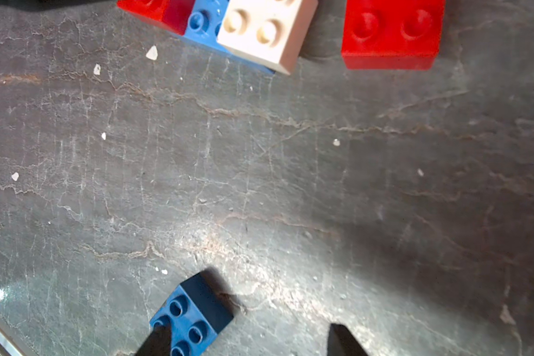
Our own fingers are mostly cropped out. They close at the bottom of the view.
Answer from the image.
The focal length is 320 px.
| jaw tip to the loose blue square at x=191, y=320 distance | 8 cm |
